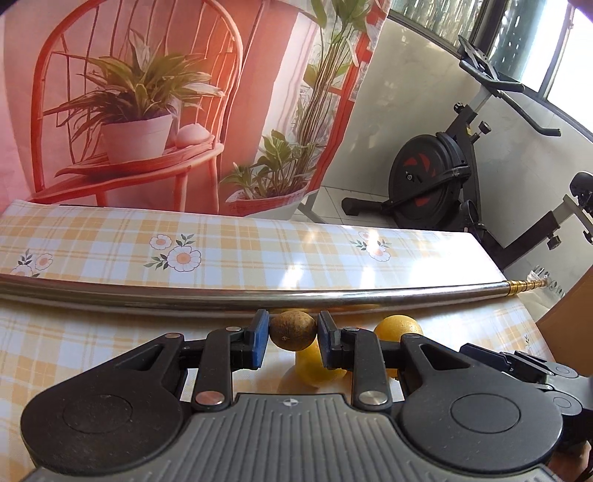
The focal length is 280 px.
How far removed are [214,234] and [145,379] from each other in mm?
287

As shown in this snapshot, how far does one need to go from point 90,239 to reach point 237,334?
282mm

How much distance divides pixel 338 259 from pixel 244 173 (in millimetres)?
459

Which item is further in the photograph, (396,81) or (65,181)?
(396,81)

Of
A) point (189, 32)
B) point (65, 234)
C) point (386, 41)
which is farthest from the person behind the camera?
point (386, 41)

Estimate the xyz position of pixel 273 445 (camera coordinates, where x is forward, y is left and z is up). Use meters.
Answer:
(0.046, 0.004, -0.039)

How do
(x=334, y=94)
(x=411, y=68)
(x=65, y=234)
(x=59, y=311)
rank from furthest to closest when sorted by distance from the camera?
(x=411, y=68), (x=334, y=94), (x=65, y=234), (x=59, y=311)

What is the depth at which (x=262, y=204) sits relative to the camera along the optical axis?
2.789ft

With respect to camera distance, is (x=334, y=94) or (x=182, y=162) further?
(x=334, y=94)

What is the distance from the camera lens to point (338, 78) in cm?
68.0

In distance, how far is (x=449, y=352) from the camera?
78mm

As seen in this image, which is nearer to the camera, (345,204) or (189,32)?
(189,32)

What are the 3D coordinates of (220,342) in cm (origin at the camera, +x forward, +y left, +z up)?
(9.2, 2.5, -3.2)

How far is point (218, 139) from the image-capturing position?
573 mm

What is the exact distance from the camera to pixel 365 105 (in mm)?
1172

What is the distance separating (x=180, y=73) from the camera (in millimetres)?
385

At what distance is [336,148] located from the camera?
0.933 m

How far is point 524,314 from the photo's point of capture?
0.383 m

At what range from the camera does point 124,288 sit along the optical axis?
0.704 ft

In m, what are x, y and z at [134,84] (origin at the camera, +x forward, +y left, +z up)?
(0.339, 0.257, 0.275)

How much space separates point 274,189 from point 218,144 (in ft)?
0.936

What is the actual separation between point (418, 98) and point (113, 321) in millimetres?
1516

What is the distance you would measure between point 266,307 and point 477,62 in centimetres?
119.5
